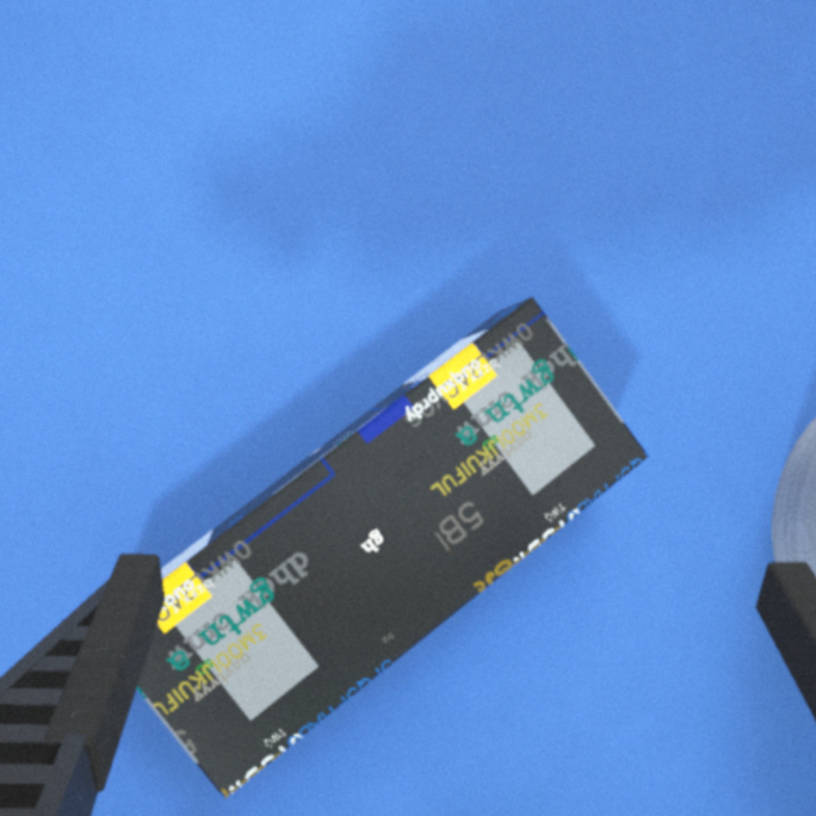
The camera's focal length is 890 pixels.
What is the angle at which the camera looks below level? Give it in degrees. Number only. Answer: 80
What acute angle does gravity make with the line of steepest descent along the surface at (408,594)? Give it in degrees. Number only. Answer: 90
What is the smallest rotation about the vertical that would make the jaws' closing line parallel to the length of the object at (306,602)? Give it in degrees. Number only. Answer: 38
